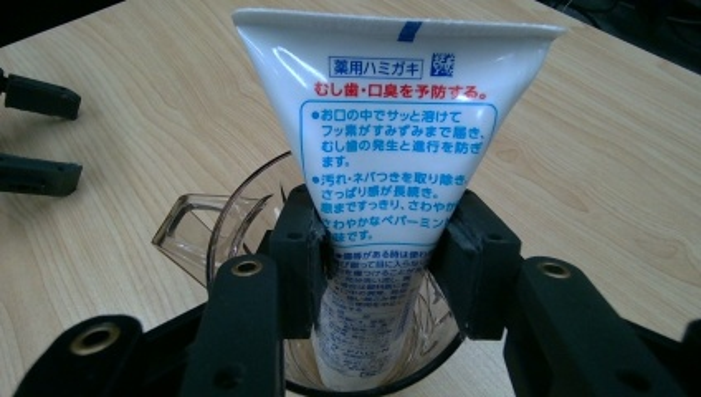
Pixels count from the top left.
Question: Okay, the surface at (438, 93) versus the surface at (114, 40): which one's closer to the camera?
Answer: surface at (438, 93)

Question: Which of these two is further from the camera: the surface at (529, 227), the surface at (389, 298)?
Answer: surface at (529, 227)

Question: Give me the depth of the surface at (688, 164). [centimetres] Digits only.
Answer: 23.4

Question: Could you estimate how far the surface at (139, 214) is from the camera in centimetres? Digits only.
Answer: 22.6

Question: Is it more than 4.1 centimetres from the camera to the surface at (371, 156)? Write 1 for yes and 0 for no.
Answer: 1

